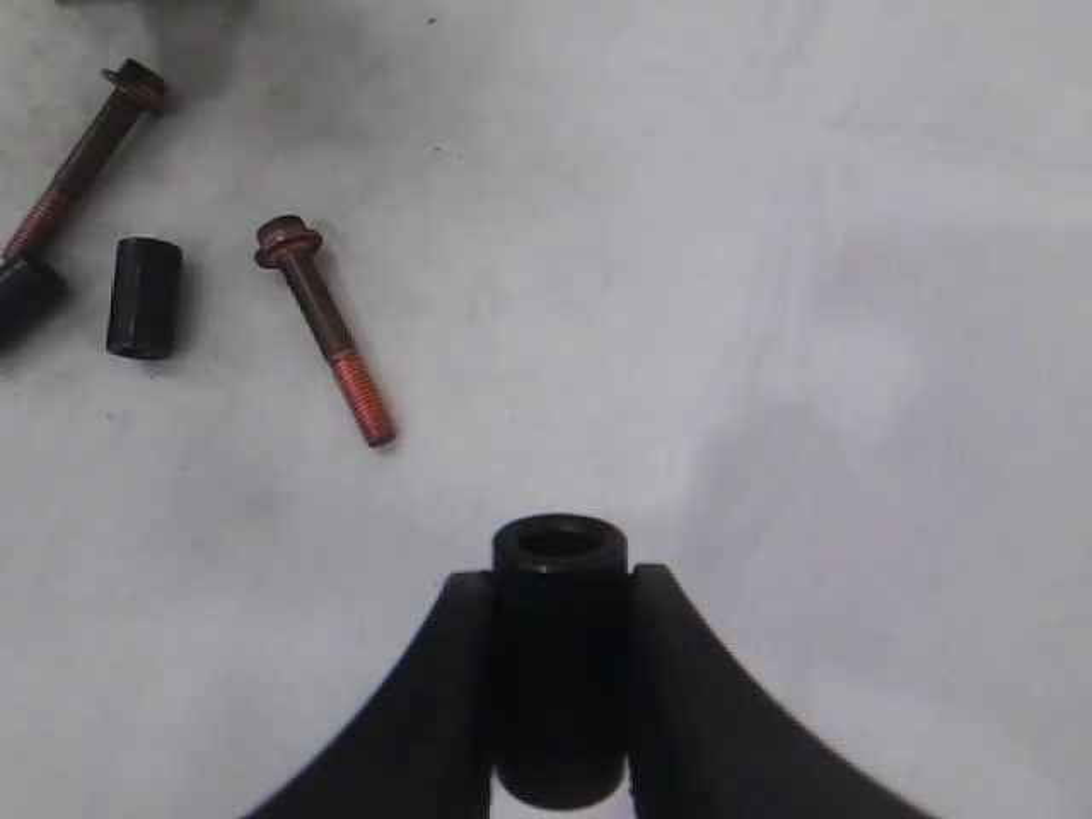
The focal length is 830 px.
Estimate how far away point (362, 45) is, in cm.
27.4
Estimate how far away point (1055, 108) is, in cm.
26.2
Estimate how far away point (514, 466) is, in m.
0.247
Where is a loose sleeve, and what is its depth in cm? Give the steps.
Location: (145, 296)
Endpoints: (138, 359), (152, 239)
Size in pixels = sqrt((152 - 138)^2 + (359 - 239)^2) = 121 px
Real size ≈ 3.6 cm
Depth = focal length * real size / size in pixels = 830 * 3.6 / 121 = 24.7 cm
